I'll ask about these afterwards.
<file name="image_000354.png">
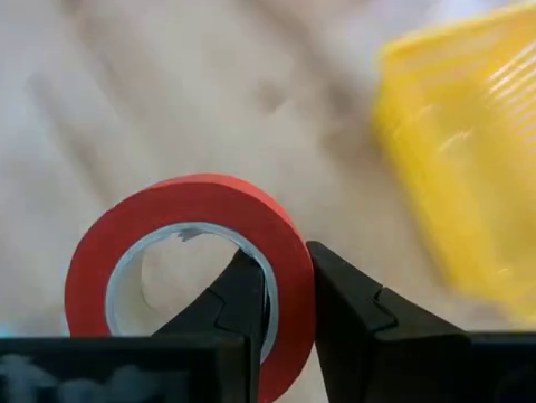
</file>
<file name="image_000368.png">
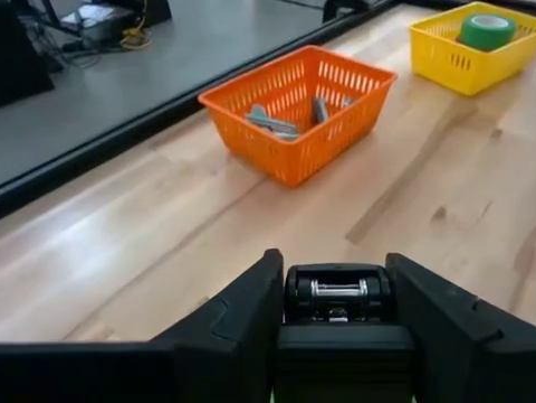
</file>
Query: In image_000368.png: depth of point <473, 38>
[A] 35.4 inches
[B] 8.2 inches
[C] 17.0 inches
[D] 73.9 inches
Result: C
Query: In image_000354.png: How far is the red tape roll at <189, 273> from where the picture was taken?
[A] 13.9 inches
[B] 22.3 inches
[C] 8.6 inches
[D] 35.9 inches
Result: C
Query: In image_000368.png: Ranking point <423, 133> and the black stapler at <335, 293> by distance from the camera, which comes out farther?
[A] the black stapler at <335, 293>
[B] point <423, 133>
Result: B
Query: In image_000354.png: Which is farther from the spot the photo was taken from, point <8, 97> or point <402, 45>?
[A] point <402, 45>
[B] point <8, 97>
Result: B
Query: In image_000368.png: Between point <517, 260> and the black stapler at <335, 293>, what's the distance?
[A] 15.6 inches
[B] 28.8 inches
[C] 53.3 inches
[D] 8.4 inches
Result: D
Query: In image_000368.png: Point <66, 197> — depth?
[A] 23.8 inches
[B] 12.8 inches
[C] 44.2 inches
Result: B
